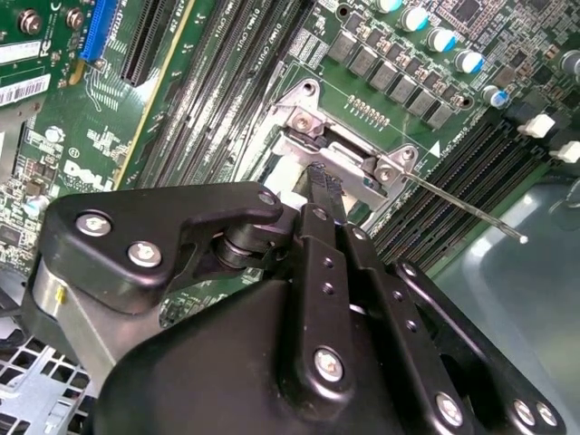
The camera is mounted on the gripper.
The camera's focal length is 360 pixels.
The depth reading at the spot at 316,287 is 3.2 in.
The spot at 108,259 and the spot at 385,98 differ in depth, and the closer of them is the spot at 108,259.
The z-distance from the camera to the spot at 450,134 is 6.5 in.
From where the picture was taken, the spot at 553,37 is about 5.6 in away.
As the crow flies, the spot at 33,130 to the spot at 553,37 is 9.2 in.
